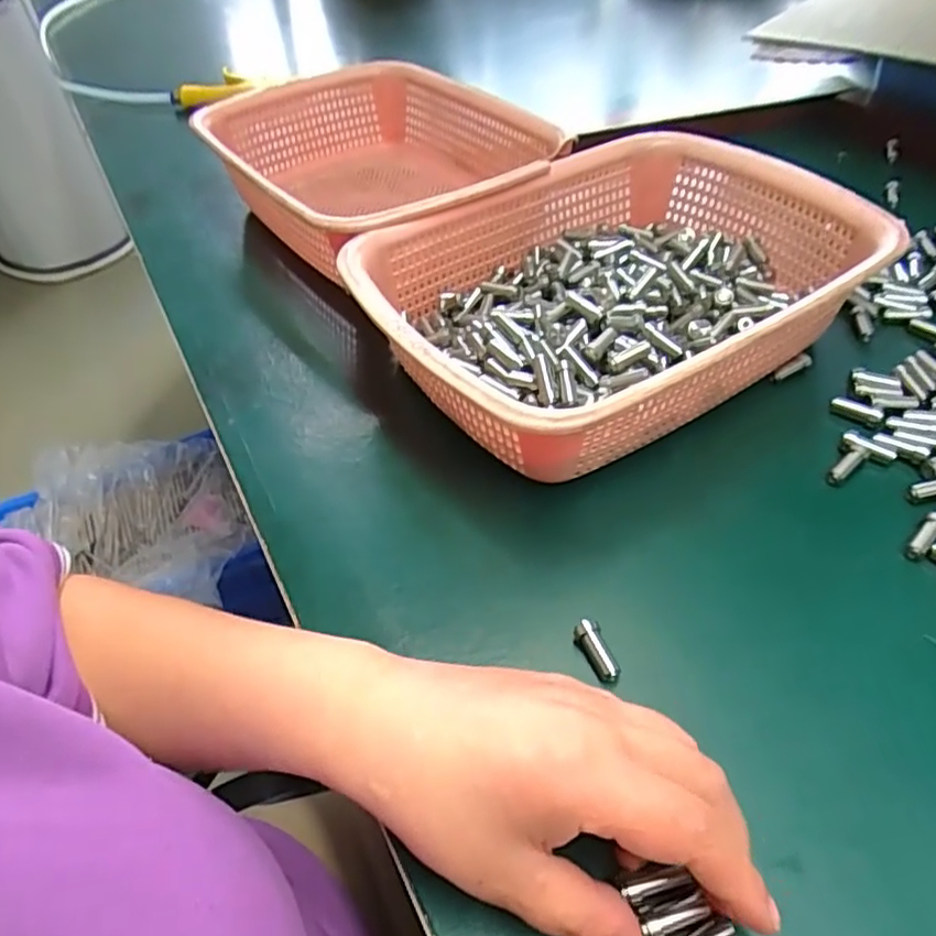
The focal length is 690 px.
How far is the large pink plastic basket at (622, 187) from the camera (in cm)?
42.1
